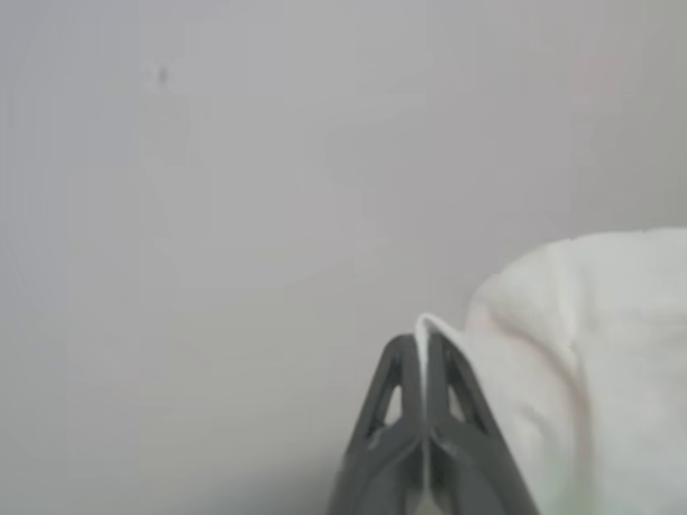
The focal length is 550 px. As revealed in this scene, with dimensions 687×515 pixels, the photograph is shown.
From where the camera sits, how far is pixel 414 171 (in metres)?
0.363

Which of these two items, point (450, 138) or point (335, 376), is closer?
point (450, 138)

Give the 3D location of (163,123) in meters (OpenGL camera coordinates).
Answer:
(-0.103, 0.077, -0.337)

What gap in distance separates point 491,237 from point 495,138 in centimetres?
7.5

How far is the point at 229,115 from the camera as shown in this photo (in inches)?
13.24

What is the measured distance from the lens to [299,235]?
15.09 inches

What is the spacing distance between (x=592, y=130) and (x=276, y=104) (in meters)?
0.213

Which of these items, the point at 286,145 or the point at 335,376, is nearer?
the point at 286,145

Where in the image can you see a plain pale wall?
[156,103]

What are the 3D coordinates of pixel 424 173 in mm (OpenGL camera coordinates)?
(54, 56, -365)

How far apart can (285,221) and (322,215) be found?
0.081ft

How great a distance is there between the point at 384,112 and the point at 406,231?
87 mm

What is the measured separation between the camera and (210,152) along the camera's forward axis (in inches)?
13.66

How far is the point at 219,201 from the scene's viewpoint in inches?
14.38

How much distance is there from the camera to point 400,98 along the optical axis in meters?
0.340

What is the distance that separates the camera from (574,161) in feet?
1.221

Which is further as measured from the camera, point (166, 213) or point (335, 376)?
point (335, 376)

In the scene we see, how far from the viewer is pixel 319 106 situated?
0.337 m
